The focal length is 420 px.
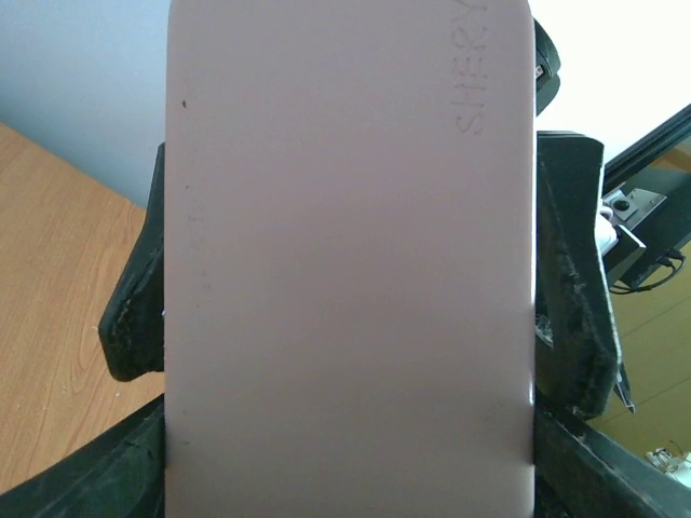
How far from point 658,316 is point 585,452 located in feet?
10.737

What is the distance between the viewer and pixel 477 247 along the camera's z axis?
74 mm

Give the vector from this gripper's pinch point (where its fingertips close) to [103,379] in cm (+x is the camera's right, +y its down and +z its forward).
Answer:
(-23.0, 7.9, 30.5)

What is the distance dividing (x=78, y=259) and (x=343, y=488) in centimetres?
49.1

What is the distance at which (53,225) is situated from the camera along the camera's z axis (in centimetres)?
47.0

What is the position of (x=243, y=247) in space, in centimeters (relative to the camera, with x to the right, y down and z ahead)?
(-1.7, -0.2, 7.3)

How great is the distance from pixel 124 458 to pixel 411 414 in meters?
0.048

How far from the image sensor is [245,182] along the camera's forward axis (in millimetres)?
73

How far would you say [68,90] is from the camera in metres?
0.550

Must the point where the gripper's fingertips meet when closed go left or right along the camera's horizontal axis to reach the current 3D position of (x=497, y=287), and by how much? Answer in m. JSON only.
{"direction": "right", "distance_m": 0.026}

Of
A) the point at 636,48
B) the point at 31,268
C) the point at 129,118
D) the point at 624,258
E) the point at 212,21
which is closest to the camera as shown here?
the point at 212,21

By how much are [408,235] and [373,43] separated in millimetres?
34

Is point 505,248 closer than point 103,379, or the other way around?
point 505,248

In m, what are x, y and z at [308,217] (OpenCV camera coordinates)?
(-0.006, -0.007, 0.073)

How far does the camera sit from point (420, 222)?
0.074m

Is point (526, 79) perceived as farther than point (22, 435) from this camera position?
No

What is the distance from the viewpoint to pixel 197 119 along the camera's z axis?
0.073 metres

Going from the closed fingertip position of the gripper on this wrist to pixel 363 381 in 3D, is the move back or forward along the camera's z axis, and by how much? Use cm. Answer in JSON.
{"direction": "back", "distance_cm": 2.1}

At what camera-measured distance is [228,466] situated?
0.075 m

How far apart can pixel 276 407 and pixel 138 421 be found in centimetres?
2.6

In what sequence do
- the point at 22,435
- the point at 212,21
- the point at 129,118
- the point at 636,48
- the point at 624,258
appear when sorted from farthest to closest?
the point at 636,48 > the point at 129,118 > the point at 624,258 > the point at 22,435 > the point at 212,21

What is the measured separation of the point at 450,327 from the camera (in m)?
0.074

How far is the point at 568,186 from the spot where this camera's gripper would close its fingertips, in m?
0.079

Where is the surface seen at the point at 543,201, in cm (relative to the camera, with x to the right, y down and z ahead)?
(5.1, -1.5, 10.6)

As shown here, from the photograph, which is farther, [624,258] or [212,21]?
[624,258]

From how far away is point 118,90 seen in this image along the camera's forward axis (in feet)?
1.847
